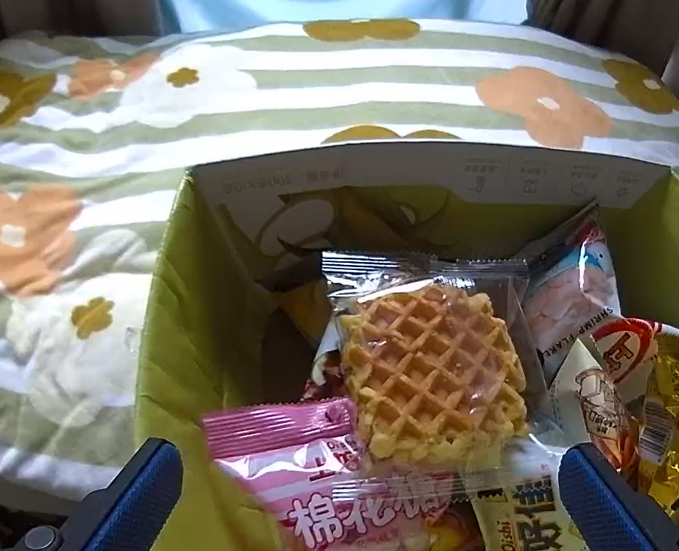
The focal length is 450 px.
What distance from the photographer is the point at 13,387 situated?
462 mm

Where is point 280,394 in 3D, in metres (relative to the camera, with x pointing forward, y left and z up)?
(0.274, 0.038, -0.074)

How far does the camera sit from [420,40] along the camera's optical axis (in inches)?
37.07

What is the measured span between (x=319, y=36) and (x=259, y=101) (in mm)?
292

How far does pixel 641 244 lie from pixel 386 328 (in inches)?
8.25

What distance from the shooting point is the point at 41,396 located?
0.466 m

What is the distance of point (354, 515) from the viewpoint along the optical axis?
0.545 feet

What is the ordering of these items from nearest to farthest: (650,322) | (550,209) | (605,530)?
(605,530) < (650,322) < (550,209)

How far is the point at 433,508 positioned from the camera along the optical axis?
0.564 feet

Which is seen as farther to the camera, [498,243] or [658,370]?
[498,243]

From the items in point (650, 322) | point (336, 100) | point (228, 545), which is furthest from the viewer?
point (336, 100)

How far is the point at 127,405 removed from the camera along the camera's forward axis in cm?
47.2

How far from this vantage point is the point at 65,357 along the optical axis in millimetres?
498

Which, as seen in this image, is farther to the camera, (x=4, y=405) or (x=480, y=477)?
(x=4, y=405)

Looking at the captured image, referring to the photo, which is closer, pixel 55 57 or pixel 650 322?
pixel 650 322

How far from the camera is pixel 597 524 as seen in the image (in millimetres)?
75

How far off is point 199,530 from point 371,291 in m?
0.132

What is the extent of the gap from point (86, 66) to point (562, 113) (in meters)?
1.132

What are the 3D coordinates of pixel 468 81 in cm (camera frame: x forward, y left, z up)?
(85.7, -26.1, 41.5)

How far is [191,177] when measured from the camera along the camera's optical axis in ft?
0.761

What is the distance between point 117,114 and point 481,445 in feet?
2.972

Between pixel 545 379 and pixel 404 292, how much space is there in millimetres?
101

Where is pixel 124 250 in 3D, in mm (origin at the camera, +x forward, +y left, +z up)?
(596, 309, 41)
